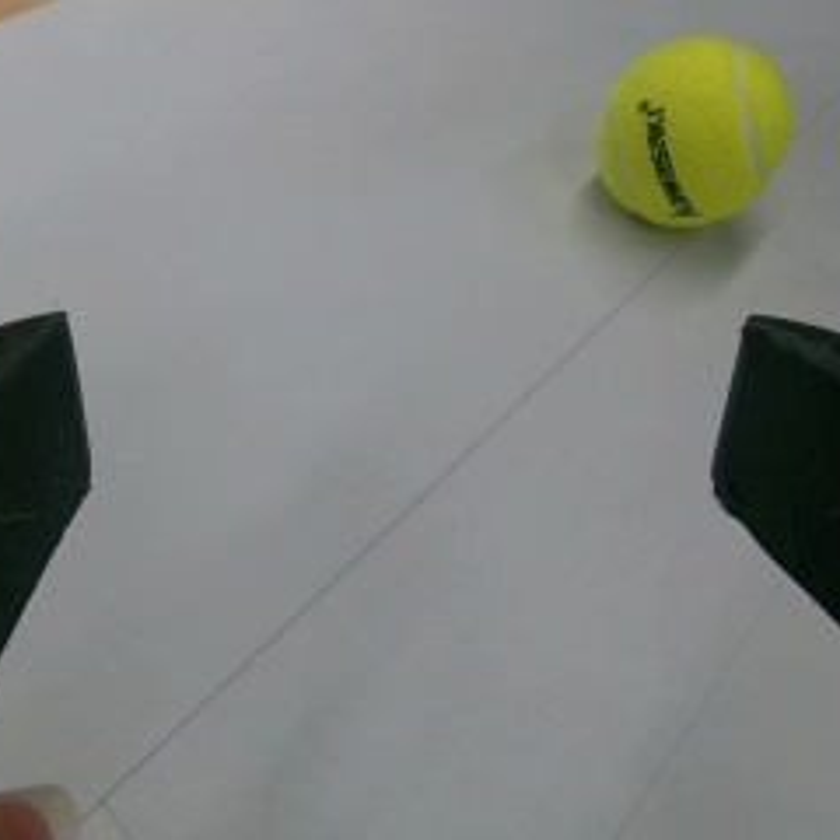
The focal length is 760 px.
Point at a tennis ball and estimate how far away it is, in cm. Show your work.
Pixel: (694, 120)
Edge pixels: (600, 131), (792, 131)
Span in the image = 792 - 600 = 192 px
True span: about 6.4 cm
Distance = focal length * true span / span in the image = 760 * 6.4 / 192 = 25.3 cm
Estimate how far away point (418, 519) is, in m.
0.217
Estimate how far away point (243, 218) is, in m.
0.284
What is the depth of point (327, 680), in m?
0.189
